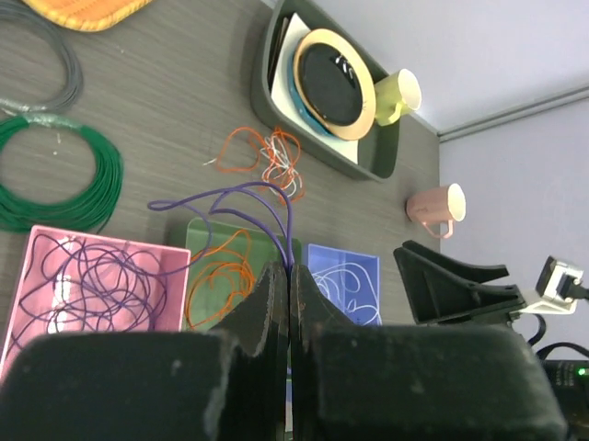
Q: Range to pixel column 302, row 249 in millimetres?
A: approx. 534 mm
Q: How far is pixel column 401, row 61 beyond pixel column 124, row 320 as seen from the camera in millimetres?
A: approx. 380 mm
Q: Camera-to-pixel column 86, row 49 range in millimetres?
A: approx. 427 mm
